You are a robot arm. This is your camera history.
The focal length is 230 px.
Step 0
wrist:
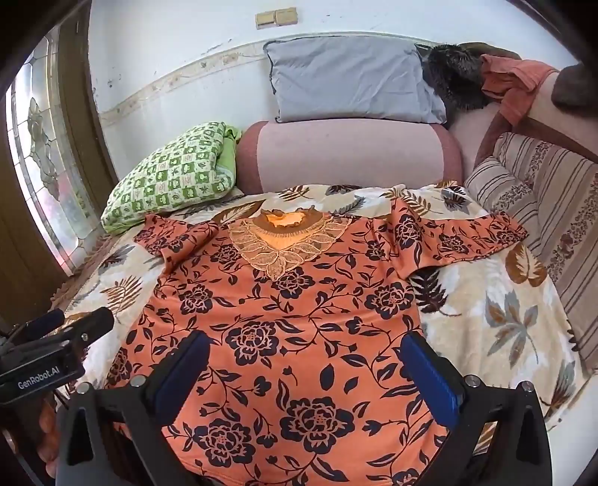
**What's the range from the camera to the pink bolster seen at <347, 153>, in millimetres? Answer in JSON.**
{"value_mm": 662}

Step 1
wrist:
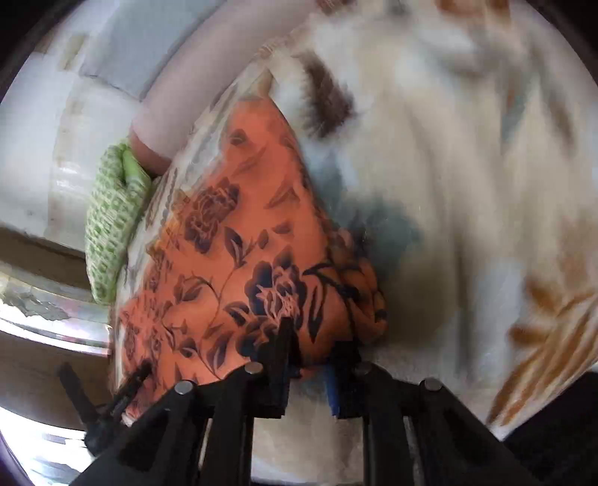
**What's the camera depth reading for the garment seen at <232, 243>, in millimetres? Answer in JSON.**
{"value_mm": 162}

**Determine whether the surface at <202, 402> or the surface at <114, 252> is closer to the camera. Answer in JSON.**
{"value": "surface at <202, 402>"}

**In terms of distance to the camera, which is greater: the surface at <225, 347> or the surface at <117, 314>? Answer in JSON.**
{"value": "surface at <117, 314>"}

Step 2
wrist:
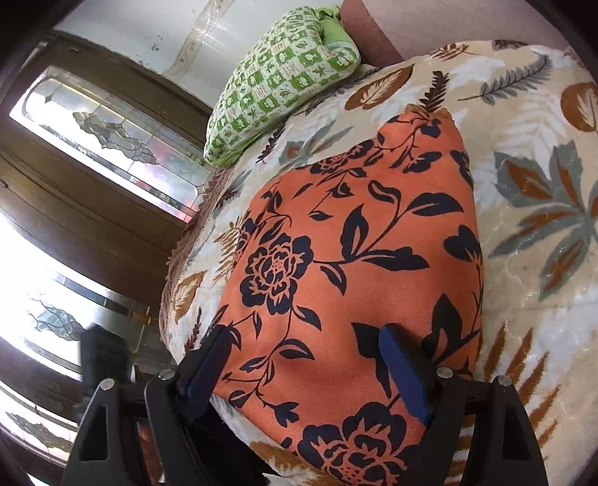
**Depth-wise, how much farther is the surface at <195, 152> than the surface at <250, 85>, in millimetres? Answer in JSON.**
{"value_mm": 546}

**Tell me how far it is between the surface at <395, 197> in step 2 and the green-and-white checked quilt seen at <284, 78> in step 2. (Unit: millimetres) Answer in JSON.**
{"value_mm": 434}

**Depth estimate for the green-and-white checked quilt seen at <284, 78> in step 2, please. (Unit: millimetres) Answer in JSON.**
{"value_mm": 370}

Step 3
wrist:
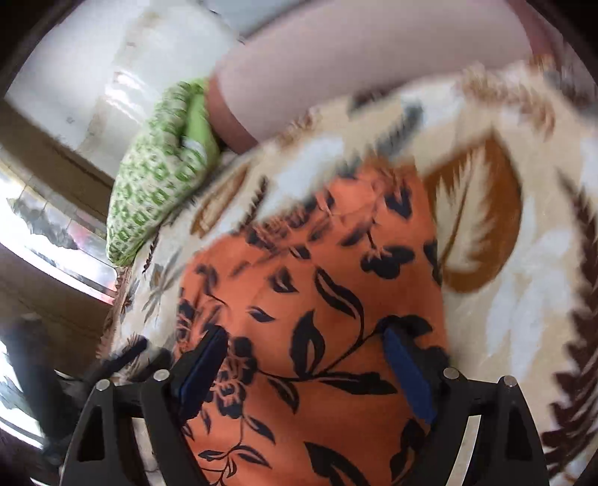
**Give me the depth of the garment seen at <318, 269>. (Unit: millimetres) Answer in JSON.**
{"value_mm": 137}

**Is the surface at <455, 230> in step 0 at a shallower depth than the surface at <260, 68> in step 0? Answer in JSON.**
{"value": true}

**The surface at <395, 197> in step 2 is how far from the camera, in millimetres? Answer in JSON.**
{"value_mm": 128}

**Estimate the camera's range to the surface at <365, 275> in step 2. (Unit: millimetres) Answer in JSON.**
{"value_mm": 118}

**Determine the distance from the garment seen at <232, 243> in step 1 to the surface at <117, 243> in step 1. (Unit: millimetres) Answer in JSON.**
{"value_mm": 655}

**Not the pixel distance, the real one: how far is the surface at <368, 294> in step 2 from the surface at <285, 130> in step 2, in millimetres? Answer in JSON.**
{"value_mm": 474}

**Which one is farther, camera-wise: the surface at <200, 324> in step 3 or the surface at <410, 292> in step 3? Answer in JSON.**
{"value": "surface at <200, 324> in step 3"}

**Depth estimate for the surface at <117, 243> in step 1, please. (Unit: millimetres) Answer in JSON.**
{"value_mm": 549}

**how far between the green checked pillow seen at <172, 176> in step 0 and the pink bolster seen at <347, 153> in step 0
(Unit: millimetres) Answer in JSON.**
{"value_mm": 556}

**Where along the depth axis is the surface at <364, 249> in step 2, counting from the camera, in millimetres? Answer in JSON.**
{"value_mm": 126}

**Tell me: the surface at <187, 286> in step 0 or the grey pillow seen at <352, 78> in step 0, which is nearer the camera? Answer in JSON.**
{"value": "surface at <187, 286> in step 0"}

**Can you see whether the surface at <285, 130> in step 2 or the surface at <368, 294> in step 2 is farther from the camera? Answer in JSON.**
{"value": "surface at <285, 130> in step 2"}

